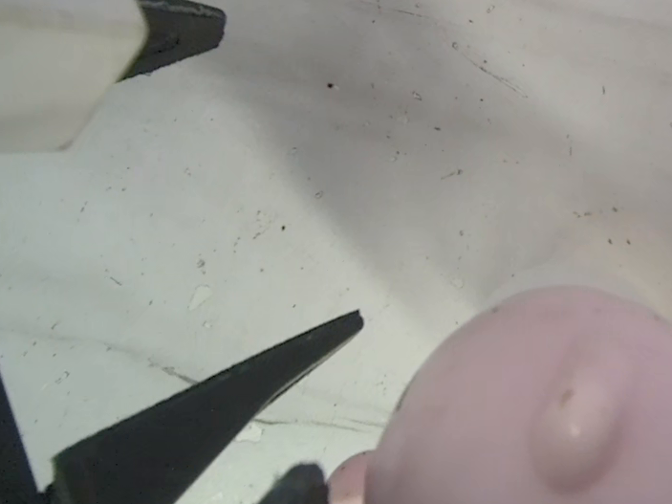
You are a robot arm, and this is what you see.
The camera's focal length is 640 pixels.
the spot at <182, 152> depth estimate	12.3 in
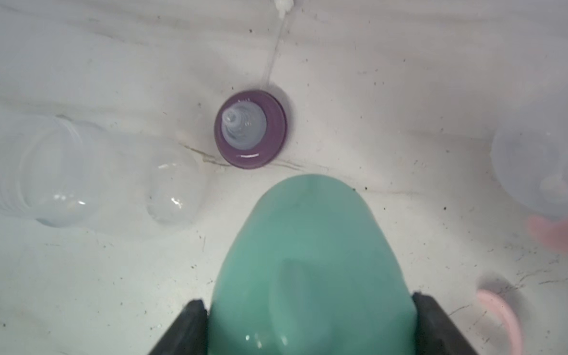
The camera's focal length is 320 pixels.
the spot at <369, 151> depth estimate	10.9 in
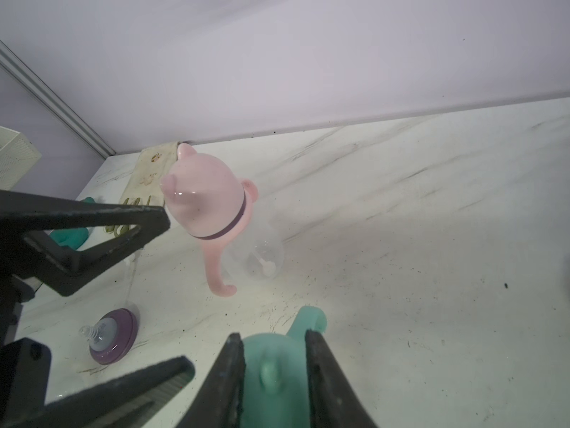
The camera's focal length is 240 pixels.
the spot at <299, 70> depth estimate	16.3 in
